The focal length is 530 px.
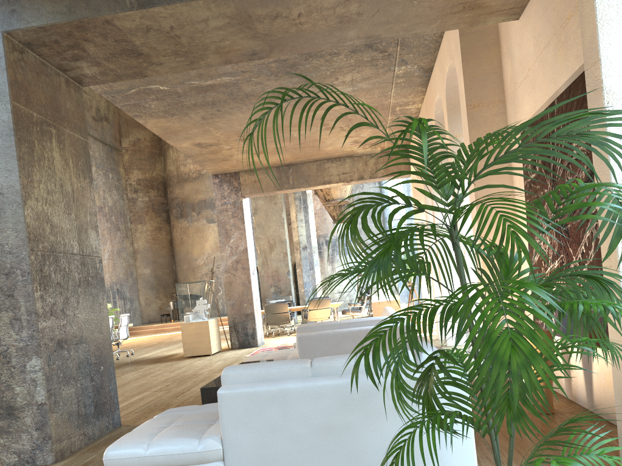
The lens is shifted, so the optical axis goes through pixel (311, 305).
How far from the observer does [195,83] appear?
6.70 meters

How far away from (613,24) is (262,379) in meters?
2.45

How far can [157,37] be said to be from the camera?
4.28 m

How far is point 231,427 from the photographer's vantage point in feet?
9.57

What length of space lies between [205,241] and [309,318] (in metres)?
13.2

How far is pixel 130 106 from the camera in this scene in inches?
285

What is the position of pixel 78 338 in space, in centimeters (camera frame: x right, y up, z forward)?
(-199, -29, 456)

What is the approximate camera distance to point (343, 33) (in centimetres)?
456

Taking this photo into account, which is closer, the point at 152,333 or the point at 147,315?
the point at 152,333

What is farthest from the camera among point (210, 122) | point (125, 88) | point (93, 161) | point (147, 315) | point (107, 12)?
point (147, 315)

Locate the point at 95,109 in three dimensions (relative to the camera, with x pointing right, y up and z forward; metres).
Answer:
(-9.54, 8.68, 23.65)

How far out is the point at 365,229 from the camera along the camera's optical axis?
1.99m

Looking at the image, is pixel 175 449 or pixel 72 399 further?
pixel 72 399

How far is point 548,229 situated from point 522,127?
1.10ft

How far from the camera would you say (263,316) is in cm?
1451

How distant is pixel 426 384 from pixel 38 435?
340 centimetres

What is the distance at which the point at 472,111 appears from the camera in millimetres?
5324

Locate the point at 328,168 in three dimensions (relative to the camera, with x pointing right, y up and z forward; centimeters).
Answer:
(37, 291, 1139)

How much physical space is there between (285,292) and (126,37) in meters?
14.5

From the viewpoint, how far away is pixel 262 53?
187 inches

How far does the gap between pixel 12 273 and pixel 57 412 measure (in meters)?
1.11

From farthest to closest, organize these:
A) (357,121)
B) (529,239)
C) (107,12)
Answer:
(357,121)
(107,12)
(529,239)

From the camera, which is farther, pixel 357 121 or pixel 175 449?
pixel 357 121
